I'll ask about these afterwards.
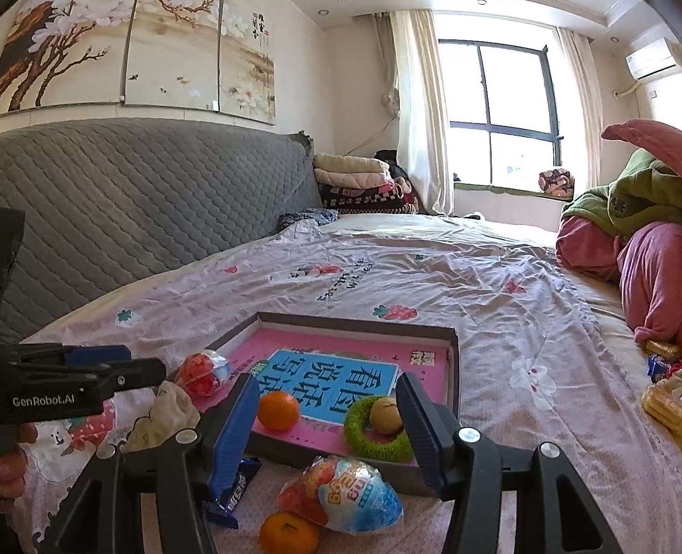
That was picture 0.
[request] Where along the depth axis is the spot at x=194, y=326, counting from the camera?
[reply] Approximately 45.3 centimeters
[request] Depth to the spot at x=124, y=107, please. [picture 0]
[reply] Approximately 79.0 centimeters
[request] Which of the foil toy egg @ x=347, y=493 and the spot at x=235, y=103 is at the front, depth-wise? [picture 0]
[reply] The foil toy egg @ x=347, y=493
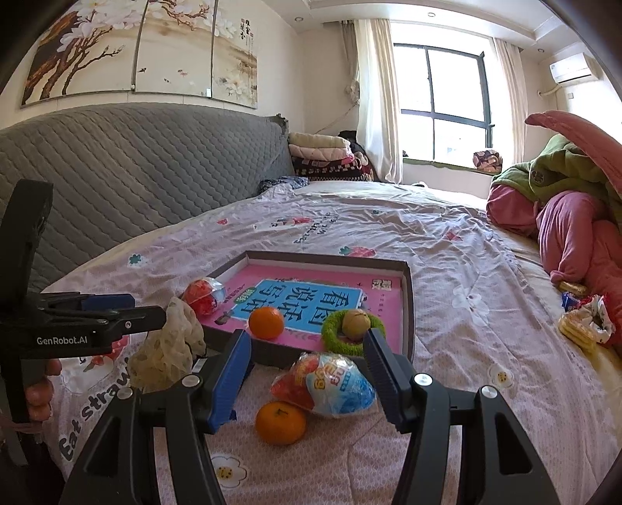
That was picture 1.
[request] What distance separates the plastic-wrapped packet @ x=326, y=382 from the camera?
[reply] Approximately 15.3 centimeters
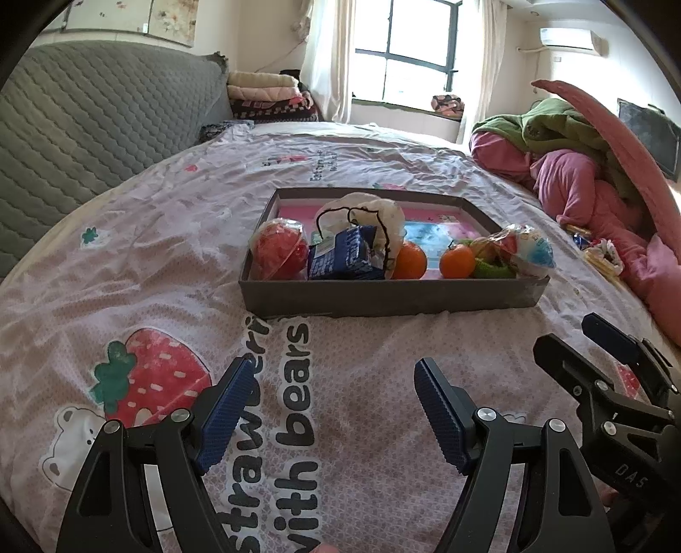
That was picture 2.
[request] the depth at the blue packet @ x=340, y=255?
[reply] Approximately 20.7 centimeters
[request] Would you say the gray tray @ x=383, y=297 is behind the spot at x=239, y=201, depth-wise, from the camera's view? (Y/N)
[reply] N
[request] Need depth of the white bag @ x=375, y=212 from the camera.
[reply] Approximately 23.0 centimeters
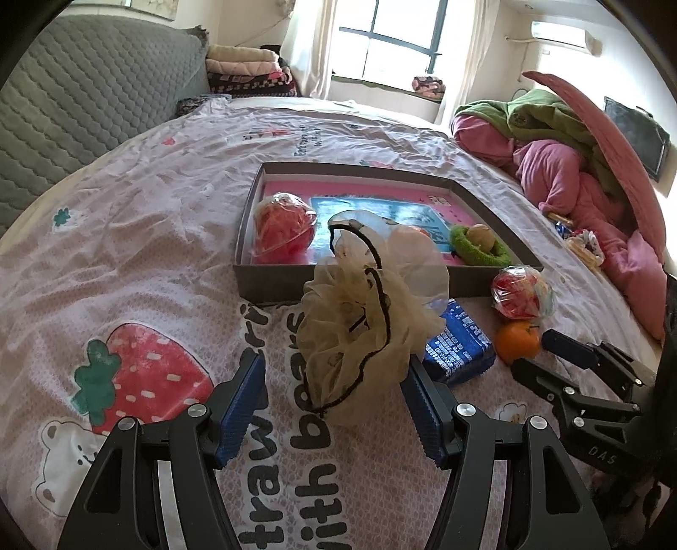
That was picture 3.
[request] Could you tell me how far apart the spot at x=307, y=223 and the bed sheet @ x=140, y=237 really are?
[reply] Approximately 18.0 centimeters
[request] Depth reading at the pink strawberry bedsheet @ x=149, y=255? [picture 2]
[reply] Approximately 25.2 centimeters
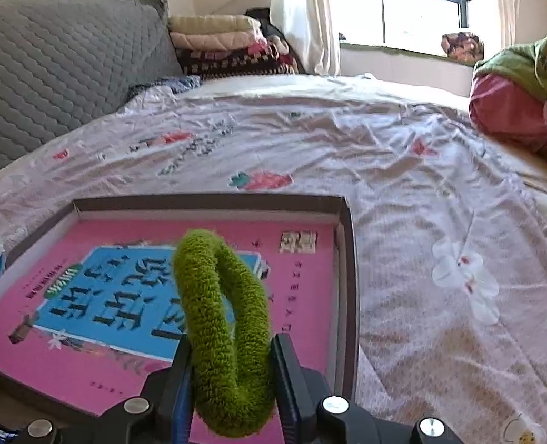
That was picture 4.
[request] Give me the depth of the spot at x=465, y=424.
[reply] Approximately 12.5 centimeters
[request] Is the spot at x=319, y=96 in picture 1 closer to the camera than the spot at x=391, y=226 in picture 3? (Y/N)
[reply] N
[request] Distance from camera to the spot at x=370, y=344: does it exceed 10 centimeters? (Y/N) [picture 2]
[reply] Y
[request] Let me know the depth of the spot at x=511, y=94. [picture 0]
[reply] Approximately 256.4 centimeters
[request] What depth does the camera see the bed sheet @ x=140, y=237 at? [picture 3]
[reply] Approximately 21.0 centimeters
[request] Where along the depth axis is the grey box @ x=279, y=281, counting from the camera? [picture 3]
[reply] Approximately 17.3 centimeters
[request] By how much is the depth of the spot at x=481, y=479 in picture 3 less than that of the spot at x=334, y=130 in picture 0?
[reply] 271.2 centimeters
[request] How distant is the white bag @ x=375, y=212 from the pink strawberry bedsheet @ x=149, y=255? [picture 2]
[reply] Approximately 26.0 centimeters
